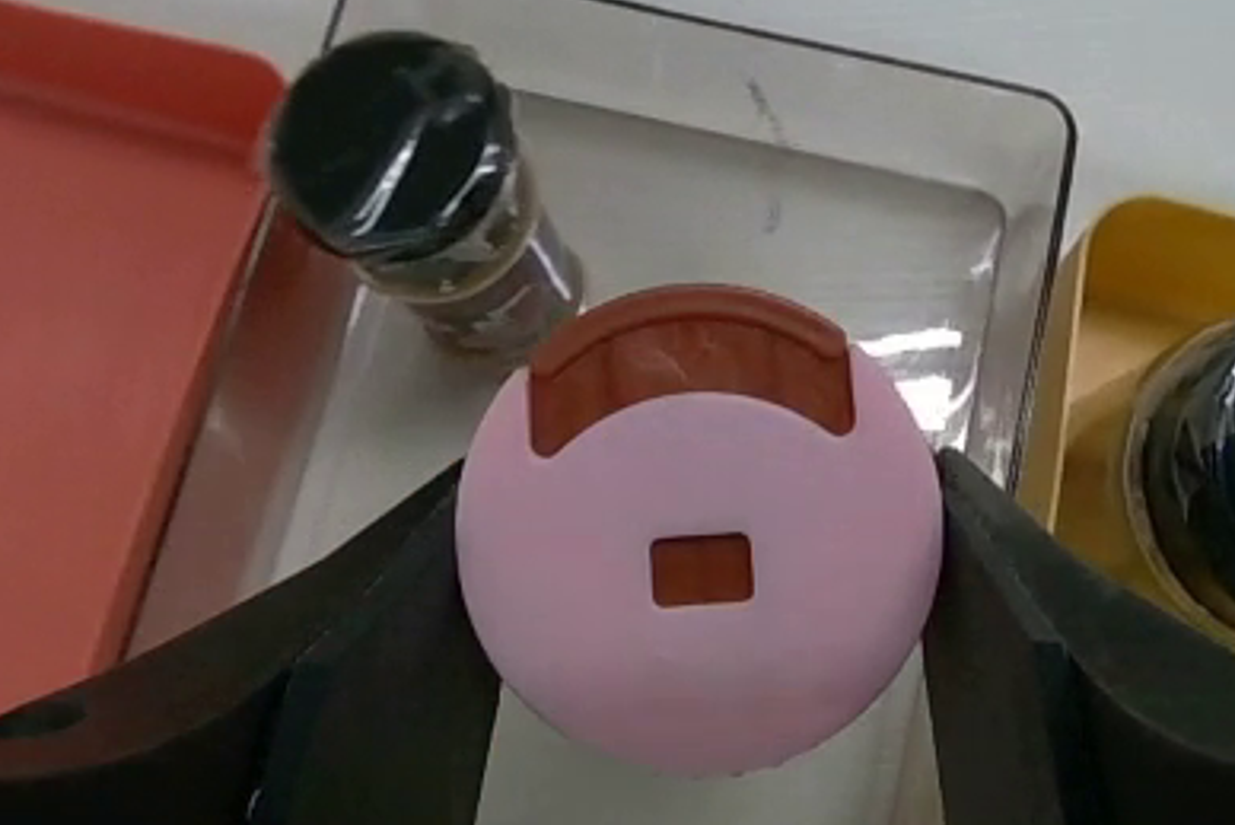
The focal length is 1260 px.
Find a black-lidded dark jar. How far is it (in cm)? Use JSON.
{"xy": [396, 164], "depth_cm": 20.4}
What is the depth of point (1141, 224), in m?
0.267
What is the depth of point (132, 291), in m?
0.306
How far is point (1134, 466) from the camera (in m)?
0.216
